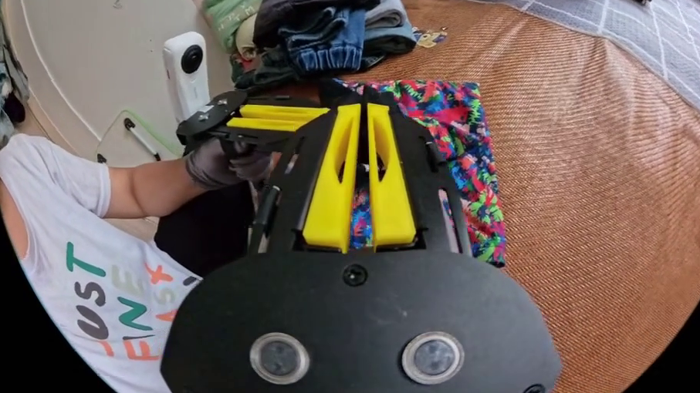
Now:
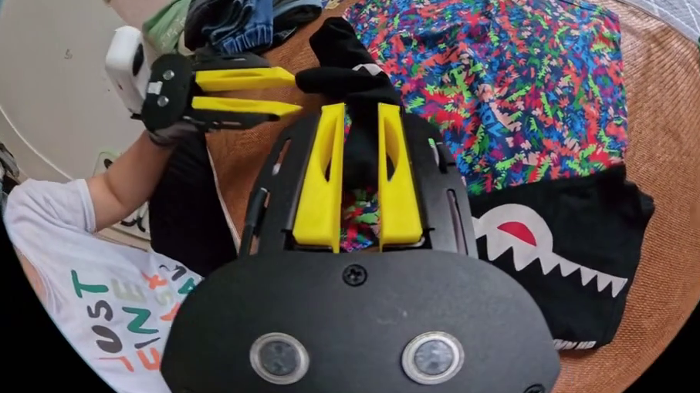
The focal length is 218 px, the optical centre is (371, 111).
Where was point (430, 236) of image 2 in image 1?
on the gripper
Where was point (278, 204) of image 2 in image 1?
on the gripper
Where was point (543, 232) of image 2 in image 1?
out of view
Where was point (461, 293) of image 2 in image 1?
on the gripper
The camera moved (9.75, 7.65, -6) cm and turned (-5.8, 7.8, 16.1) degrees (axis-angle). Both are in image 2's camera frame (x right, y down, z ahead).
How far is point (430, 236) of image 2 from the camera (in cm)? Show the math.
Match in image 1: it moves with the camera, so can't triangulate
Estimated depth: about 5.9 cm
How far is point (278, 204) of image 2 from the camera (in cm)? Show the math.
Match in image 1: it moves with the camera, so can't triangulate
Estimated depth: about 6.7 cm
